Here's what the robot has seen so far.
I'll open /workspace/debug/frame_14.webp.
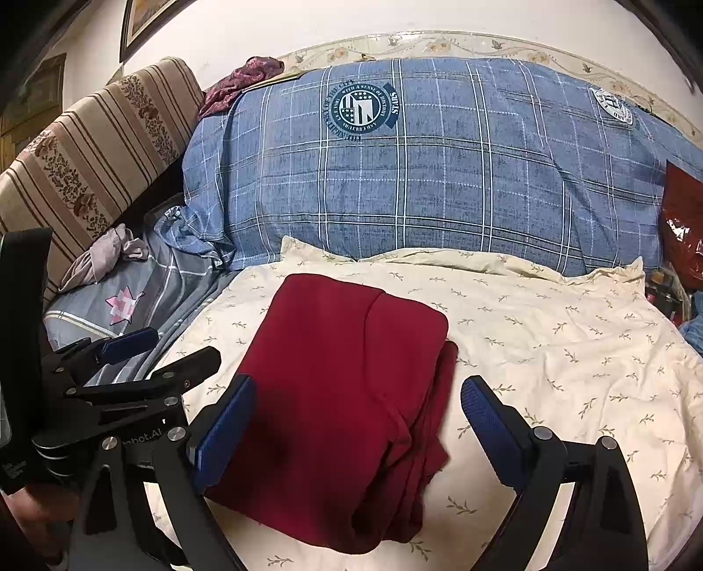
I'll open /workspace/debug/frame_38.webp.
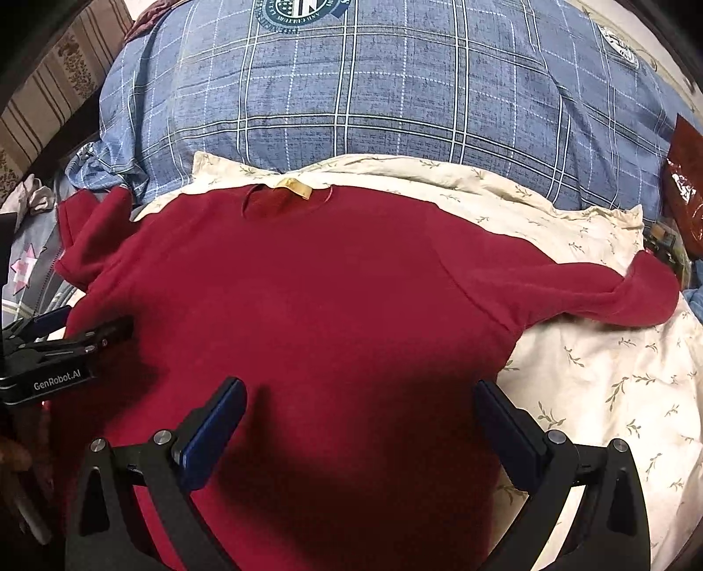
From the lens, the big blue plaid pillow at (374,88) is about twenty-seven centimetres away.
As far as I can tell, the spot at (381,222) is twenty-three centimetres from the camera.
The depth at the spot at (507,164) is twenty-nine centimetres.
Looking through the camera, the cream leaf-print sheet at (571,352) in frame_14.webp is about twenty-four centimetres away.
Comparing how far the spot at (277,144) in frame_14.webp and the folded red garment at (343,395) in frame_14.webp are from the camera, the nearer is the folded red garment at (343,395) in frame_14.webp.
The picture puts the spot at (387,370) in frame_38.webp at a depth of thirteen centimetres.
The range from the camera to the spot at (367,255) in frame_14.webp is fifty-one centimetres.
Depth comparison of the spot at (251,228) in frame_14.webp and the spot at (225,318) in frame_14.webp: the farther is the spot at (251,228) in frame_14.webp.
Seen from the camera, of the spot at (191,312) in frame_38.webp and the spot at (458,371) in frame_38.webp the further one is the spot at (191,312) in frame_38.webp.
